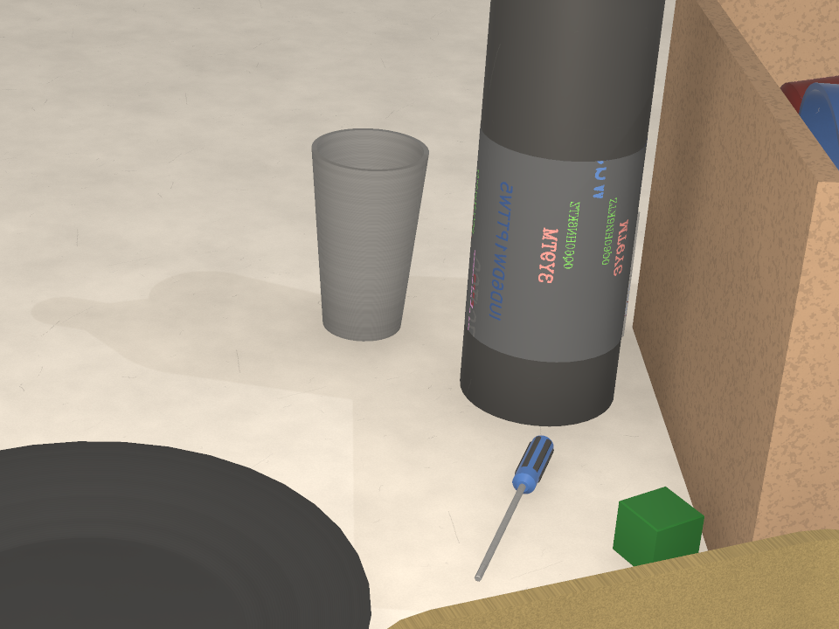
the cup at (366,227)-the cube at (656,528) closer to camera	The cube
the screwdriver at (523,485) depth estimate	0.827 meters
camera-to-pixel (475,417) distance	0.901 meters
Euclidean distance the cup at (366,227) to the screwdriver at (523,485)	0.190 meters
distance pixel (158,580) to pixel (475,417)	0.225 meters
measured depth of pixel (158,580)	0.745 meters
